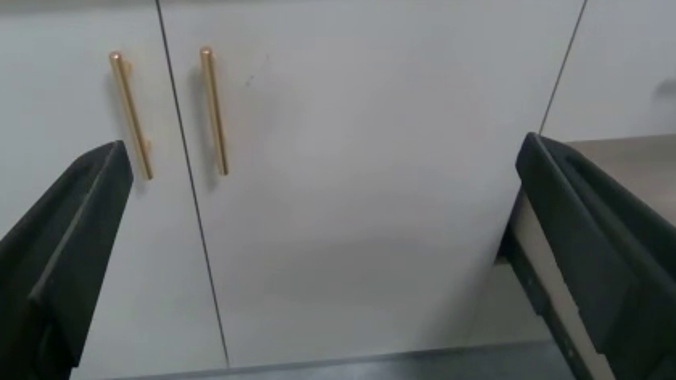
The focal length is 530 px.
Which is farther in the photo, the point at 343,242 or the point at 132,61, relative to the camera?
the point at 343,242

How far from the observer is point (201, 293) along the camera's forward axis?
69.6 centimetres

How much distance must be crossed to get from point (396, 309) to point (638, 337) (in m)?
0.737

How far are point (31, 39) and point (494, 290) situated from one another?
69.6 centimetres

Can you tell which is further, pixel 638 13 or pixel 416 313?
pixel 416 313

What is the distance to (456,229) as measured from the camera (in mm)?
698

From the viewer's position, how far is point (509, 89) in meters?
0.555

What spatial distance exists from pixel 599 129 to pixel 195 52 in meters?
0.465

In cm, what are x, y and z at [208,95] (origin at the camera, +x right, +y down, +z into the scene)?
(-11.7, -8.5, 45.8)

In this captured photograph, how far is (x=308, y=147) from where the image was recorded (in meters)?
0.555

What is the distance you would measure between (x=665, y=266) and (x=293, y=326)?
73.4 centimetres

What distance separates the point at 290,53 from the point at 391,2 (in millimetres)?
101

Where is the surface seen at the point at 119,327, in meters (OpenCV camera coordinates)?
(-0.311, 0.196, 0.714)

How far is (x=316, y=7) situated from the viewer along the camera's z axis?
1.466ft

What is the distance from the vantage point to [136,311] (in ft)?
2.282

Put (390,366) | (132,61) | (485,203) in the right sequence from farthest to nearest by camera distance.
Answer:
(390,366) → (485,203) → (132,61)

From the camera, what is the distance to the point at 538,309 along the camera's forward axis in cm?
67.6

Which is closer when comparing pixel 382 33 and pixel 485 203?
pixel 382 33

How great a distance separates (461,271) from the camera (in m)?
0.762

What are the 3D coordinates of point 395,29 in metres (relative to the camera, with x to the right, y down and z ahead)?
(0.051, -0.147, 0.478)

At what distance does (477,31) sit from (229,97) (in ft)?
0.798

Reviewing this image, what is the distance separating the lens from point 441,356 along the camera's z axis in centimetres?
100.6

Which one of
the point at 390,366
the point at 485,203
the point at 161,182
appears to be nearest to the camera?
the point at 161,182
